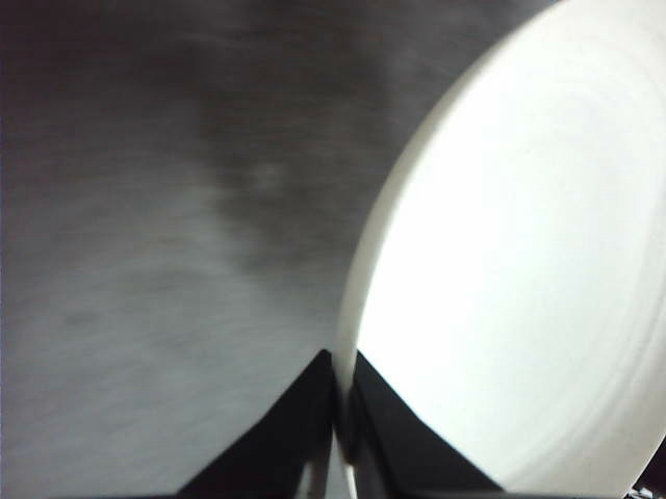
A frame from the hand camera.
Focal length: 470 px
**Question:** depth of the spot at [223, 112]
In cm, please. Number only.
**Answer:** 18.3

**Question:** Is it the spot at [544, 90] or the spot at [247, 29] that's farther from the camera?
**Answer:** spot at [247, 29]

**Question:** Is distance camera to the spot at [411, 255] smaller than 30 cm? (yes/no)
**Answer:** Yes.

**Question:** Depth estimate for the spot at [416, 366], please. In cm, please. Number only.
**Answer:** 14.9

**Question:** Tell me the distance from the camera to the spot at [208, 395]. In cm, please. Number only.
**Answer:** 20.7

